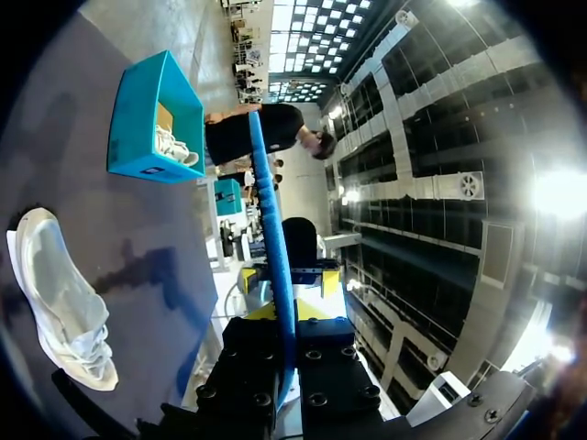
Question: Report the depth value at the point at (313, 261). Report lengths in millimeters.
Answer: Around 304 millimeters.

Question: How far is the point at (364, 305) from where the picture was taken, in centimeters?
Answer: The depth is 686.0 centimeters.

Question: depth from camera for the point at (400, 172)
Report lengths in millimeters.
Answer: It's 5109 millimeters away.

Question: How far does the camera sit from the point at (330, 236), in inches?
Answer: The point at (330, 236) sits about 316.8 inches away.

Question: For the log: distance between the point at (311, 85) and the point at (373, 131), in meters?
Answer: My estimate is 4.191 meters.

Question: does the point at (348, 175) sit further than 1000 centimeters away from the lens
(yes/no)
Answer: no

